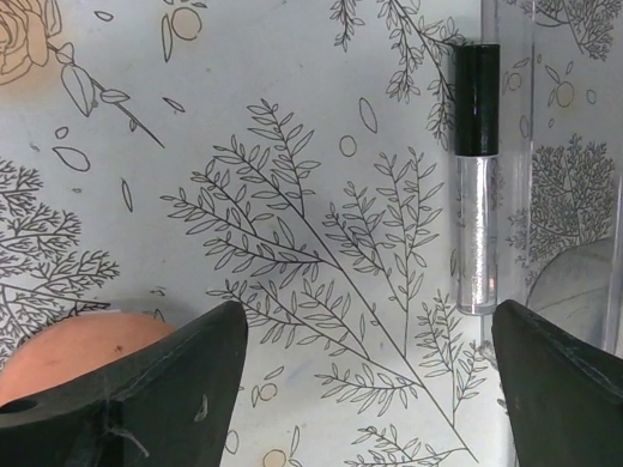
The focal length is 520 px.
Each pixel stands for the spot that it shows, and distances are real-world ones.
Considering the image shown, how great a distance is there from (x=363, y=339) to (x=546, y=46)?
0.122 metres

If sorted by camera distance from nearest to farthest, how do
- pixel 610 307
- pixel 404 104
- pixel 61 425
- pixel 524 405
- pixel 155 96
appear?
pixel 61 425, pixel 524 405, pixel 155 96, pixel 404 104, pixel 610 307

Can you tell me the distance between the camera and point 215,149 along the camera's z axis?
0.479 ft

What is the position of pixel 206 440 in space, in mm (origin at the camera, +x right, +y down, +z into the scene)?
(-23, 45, 116)

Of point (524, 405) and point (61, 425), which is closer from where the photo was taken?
point (61, 425)

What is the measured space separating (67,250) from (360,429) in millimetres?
113

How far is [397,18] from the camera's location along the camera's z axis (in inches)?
6.09

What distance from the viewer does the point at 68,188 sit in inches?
5.38

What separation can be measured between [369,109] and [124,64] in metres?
0.068

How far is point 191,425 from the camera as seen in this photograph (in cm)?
10.6

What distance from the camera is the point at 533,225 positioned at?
0.192m

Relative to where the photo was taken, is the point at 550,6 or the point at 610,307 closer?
the point at 550,6

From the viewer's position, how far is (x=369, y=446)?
188 mm

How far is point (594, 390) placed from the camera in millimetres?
76

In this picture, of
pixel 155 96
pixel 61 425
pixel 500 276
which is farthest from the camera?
pixel 500 276

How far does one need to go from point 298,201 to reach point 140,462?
8.9 cm

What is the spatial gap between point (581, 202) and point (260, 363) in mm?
139

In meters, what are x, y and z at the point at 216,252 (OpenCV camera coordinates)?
(-0.027, 0.005, 0.152)

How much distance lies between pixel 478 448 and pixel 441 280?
82 mm

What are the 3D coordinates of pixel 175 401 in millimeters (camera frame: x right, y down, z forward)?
(-25, 31, 99)

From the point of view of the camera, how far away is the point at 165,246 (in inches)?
5.81

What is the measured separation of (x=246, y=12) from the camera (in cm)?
14.1

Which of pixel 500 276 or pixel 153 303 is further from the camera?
pixel 500 276
